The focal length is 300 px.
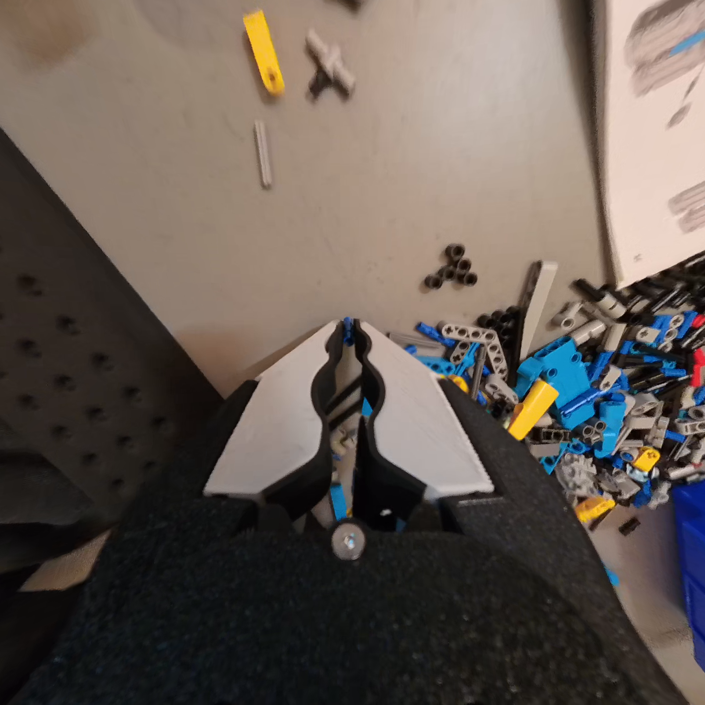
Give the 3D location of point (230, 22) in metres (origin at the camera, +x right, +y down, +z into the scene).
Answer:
(-0.049, -0.131, 0.118)

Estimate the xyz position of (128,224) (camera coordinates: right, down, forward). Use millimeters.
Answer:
(-109, -62, 144)

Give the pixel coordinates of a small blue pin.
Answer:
(348, 329)

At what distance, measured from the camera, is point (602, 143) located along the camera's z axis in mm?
134

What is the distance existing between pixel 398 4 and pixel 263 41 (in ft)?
0.18

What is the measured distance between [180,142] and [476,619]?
7.32 inches

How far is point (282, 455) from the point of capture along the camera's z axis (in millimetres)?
71

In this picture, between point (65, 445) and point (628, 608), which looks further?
point (628, 608)

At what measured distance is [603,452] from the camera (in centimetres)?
19.1

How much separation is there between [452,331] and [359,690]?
0.15 metres

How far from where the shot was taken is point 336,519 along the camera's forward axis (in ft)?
0.71

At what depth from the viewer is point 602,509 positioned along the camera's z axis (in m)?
0.21

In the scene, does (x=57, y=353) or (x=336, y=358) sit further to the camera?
(x=57, y=353)

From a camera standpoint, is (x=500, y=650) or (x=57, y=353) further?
(x=57, y=353)

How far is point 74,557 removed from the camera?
20.3cm

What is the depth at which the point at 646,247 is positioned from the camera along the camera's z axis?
0.15m

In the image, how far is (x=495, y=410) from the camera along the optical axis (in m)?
0.18

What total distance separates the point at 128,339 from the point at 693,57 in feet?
0.91
